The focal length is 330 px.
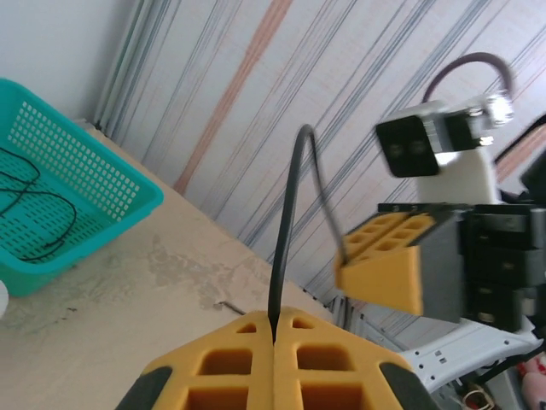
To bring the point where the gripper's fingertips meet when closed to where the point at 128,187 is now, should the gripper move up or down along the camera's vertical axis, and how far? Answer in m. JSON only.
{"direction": "up", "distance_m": 0.060}

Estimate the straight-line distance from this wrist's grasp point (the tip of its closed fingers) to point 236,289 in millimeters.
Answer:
568

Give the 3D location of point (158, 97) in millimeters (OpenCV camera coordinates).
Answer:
(-263, -248, 783)

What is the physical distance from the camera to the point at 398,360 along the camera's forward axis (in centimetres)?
6.4

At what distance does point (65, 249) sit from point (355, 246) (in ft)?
1.552

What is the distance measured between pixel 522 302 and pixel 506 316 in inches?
0.42

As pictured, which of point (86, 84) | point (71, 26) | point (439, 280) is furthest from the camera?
point (86, 84)

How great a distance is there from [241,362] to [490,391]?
3.413 feet

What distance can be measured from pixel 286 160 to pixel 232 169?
134 millimetres

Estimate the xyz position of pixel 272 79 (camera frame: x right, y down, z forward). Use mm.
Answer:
(6, -258, 693)

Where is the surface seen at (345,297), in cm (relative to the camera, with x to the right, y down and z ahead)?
(18.5, 23.2, 81.5)

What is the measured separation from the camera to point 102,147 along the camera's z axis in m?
0.565

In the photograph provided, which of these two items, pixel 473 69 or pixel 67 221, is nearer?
pixel 67 221

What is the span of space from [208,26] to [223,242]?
18.03 inches

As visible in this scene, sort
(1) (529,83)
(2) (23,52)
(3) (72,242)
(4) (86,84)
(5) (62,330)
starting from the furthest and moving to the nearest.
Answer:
(4) (86,84) → (2) (23,52) → (1) (529,83) → (3) (72,242) → (5) (62,330)

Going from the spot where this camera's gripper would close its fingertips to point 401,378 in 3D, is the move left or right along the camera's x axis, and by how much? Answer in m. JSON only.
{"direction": "right", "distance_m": 0.022}

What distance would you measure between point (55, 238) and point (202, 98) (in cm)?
42.1

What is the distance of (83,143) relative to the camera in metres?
0.565

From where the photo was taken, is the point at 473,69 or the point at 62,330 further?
the point at 473,69

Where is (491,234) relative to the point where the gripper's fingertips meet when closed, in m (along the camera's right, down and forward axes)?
(0.123, -0.017, 0.090)

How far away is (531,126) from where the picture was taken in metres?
0.590

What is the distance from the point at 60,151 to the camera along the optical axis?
575 mm

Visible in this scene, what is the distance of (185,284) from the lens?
1.902 ft

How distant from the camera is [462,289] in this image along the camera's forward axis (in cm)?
18.4

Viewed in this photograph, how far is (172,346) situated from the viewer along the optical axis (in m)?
0.481

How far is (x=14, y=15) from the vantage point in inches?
22.11

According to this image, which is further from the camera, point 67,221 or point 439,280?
point 67,221
